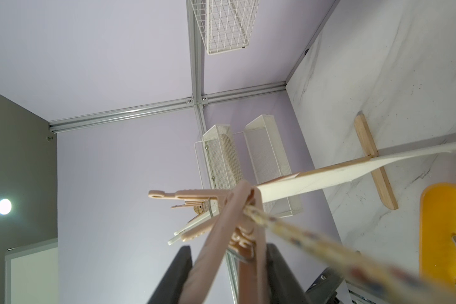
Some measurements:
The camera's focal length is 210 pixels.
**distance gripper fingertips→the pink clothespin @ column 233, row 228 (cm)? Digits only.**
1.6

